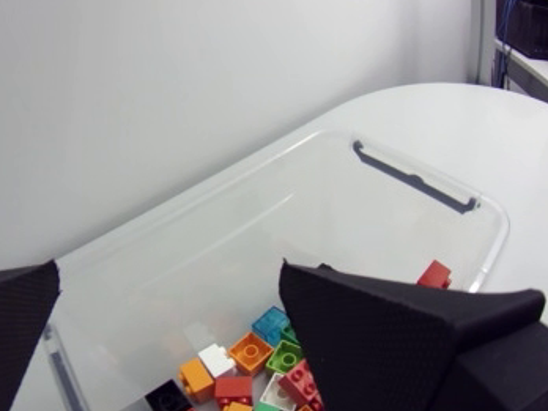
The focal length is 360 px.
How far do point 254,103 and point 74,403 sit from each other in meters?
0.54

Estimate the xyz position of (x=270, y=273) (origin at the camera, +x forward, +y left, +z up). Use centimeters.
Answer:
(33.1, 0.2, -6.3)

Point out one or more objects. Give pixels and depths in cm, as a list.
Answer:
- single red brick (435, 274): 26.3 cm
- container (151, 262): 23.6 cm

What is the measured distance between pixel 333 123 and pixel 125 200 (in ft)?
1.37

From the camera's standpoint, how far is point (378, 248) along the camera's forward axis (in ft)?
1.10

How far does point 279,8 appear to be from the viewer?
54.9cm

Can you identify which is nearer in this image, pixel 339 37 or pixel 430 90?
pixel 339 37

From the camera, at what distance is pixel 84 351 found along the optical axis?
198 mm

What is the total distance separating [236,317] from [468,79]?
1.58 m

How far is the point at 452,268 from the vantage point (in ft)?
0.88

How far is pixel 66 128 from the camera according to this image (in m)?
0.39

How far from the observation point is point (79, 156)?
0.42 meters

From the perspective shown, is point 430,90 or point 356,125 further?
point 430,90

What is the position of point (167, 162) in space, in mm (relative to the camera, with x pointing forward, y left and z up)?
(528, 162, 65)

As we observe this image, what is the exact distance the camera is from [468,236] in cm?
24.9

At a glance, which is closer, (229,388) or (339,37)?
(229,388)

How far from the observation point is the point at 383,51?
83.6cm

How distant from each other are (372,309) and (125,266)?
0.19 metres
